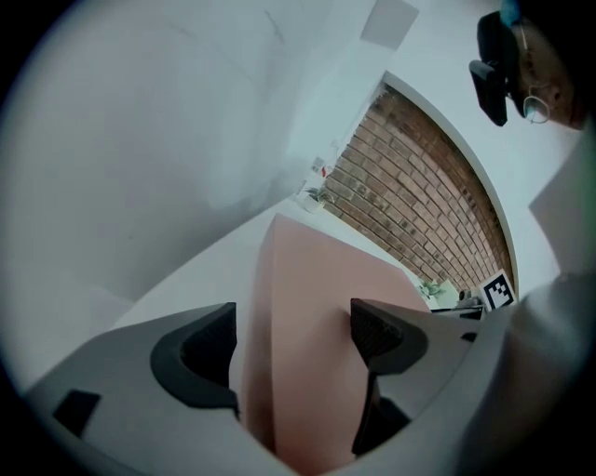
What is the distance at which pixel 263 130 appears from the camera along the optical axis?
0.859 ft

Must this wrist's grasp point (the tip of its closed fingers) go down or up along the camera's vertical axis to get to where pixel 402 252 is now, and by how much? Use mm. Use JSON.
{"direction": "down", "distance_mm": 43}

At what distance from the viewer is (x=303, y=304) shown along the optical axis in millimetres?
83

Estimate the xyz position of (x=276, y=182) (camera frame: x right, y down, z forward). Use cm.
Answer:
(-7.7, -20.4, 50.3)

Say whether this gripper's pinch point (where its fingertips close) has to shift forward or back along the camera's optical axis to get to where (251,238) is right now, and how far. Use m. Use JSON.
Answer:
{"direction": "forward", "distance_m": 0.106}

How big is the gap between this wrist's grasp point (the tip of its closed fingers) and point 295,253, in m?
0.04

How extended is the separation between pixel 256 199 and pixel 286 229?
0.35m

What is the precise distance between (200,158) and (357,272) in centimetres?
25.8

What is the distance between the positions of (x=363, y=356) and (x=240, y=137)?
13.03 inches

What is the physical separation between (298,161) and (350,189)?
32.6 cm

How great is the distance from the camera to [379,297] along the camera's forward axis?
11.6cm

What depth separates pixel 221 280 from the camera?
0.14 meters

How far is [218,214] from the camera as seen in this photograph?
29.7cm

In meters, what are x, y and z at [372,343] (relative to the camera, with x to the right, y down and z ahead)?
(0.039, 0.054, 0.056)

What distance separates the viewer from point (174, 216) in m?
0.18

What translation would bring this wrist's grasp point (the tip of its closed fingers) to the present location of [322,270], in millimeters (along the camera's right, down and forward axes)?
(13, -26, 2)

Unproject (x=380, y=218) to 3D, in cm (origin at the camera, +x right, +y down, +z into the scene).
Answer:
(46.5, -10.1, 71.2)

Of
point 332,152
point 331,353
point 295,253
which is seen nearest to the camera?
point 331,353

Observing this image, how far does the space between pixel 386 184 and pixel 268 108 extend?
65.9 centimetres

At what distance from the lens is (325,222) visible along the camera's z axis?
1.430 ft

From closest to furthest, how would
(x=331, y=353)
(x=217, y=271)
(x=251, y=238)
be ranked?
(x=331, y=353), (x=217, y=271), (x=251, y=238)

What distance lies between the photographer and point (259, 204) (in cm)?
48.2

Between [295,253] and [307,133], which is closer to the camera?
[295,253]

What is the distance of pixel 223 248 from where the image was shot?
174 mm

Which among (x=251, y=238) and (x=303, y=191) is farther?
(x=303, y=191)

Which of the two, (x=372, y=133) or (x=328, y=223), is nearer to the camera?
(x=328, y=223)

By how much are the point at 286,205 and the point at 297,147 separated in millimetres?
264
